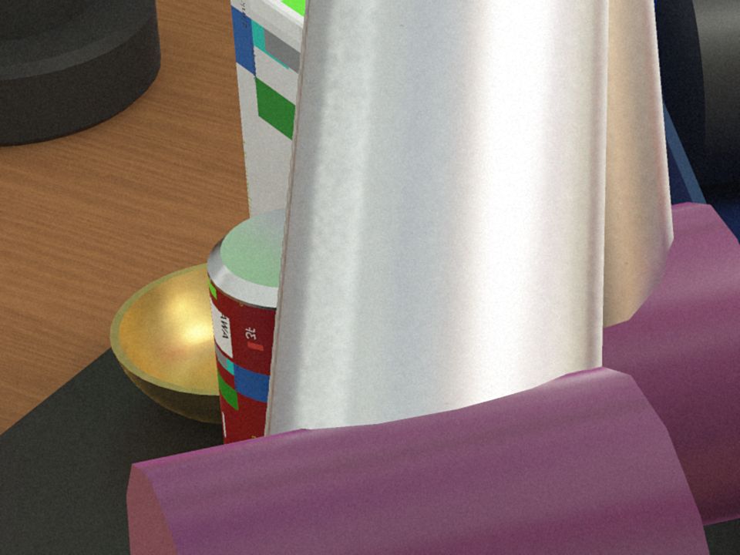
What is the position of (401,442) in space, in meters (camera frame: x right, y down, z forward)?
(0.005, 0.028, 0.566)

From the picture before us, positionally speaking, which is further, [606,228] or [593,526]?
[606,228]

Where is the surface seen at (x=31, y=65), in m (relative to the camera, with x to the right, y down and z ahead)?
(-0.128, -0.080, 1.262)

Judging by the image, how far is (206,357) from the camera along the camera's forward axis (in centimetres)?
113.1

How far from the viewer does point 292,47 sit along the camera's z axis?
3.161 feet

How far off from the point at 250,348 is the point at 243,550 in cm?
38.2

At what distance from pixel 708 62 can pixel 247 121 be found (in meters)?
0.22

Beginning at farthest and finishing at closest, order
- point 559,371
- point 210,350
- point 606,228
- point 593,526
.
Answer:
point 210,350
point 606,228
point 559,371
point 593,526

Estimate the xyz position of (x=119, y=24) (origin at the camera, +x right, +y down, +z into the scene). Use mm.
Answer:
(-97, -98, 1285)

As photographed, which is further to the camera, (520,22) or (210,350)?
(210,350)

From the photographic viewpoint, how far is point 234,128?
1281mm

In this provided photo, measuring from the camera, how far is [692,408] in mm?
793

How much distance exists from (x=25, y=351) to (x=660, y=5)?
10.62 inches

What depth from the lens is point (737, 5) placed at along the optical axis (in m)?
1.16

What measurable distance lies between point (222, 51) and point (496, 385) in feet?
2.51

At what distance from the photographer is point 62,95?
1269 millimetres

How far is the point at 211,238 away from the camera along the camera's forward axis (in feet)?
3.97

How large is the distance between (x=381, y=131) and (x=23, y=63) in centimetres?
65.9

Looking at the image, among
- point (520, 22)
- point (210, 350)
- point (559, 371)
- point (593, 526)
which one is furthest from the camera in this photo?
point (210, 350)

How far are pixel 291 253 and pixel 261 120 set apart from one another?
380 millimetres

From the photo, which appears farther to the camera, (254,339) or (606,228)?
(254,339)

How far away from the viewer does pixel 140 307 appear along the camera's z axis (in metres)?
1.12

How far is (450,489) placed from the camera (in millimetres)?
556
